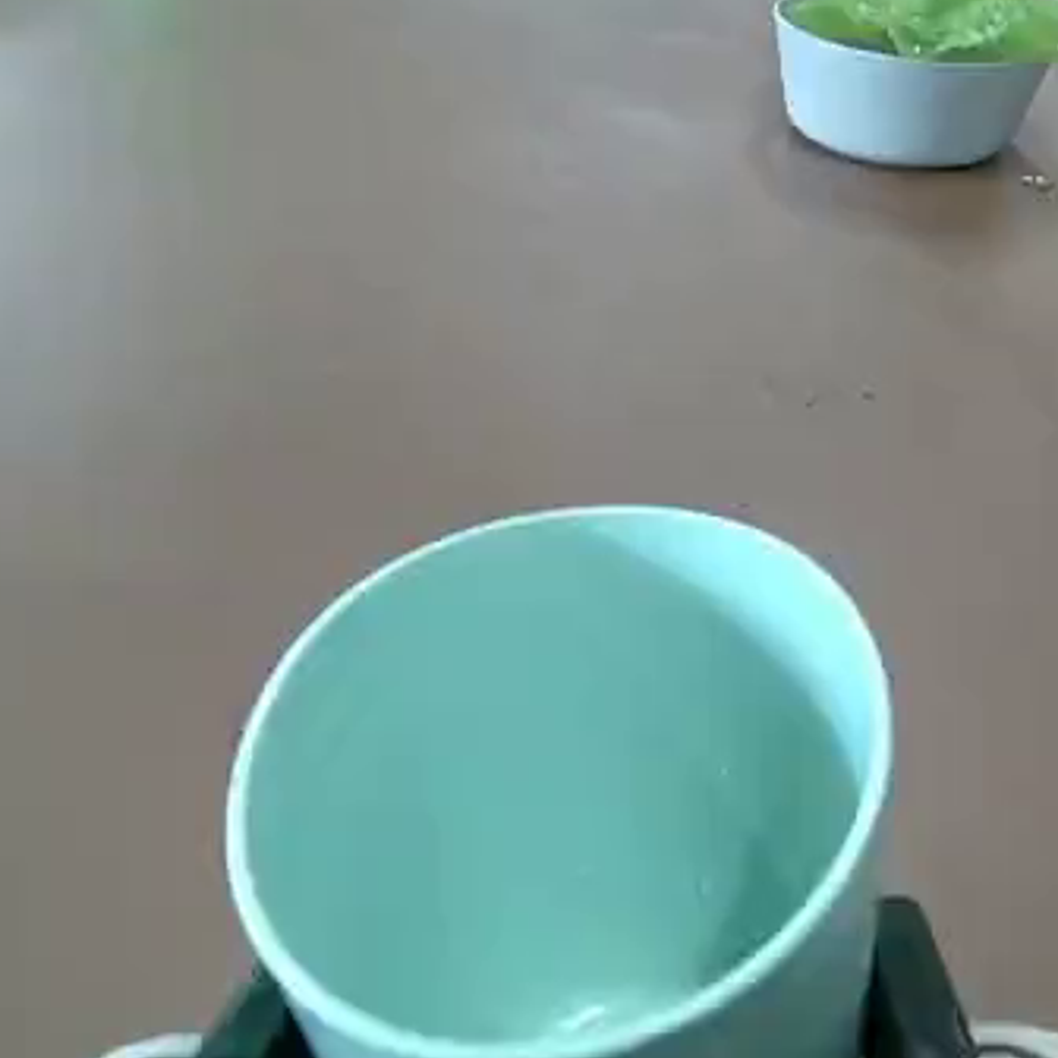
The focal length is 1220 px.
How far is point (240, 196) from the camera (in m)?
0.43
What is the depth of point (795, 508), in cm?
30.4
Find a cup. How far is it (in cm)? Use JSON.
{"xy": [565, 773], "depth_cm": 16.2}
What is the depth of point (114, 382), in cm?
32.8
